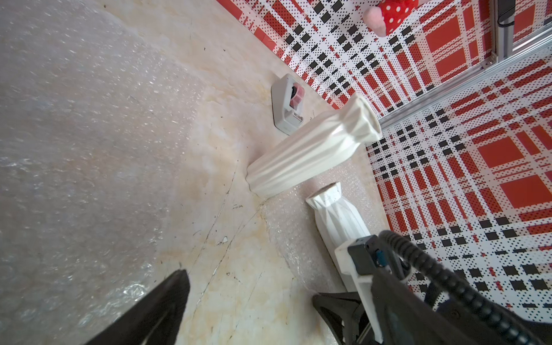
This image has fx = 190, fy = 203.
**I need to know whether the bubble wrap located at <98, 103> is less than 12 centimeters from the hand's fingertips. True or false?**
false

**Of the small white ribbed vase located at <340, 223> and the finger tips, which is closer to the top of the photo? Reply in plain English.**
The small white ribbed vase located at <340, 223> is closer to the top edge than the finger tips.

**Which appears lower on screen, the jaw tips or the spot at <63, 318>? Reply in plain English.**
The spot at <63, 318> is lower in the image.

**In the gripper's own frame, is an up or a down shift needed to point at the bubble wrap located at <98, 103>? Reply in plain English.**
To aim directly at the bubble wrap located at <98, 103>, the end effector must shift, in its own frame, up.

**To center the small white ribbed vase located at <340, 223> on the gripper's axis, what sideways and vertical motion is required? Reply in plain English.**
Aligning the claw with the small white ribbed vase located at <340, 223> in the gripper frame takes 10.4 centimeters to the right and 13.6 centimeters down.

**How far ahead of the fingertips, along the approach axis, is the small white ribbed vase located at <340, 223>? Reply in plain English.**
Along the tool axis, the small white ribbed vase located at <340, 223> sits beyond the tool tip by 19.4 centimeters.

